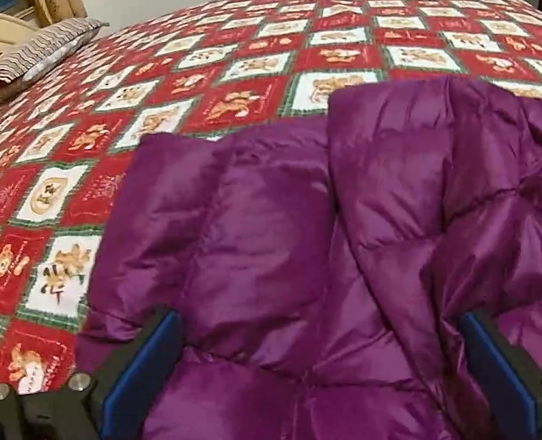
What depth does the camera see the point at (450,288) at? approx. 105mm
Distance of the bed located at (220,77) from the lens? approx. 370mm
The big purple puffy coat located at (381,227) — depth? approx. 142mm
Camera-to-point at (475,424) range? approx. 76mm
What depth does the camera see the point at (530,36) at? approx. 355mm
